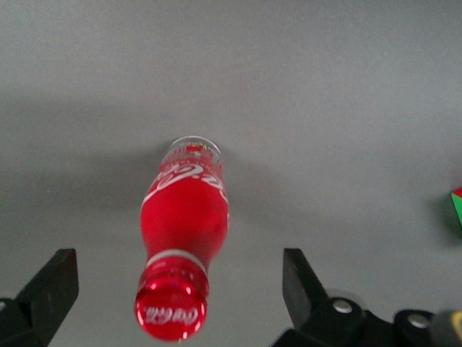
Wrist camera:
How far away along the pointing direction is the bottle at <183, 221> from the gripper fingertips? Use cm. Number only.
1.6

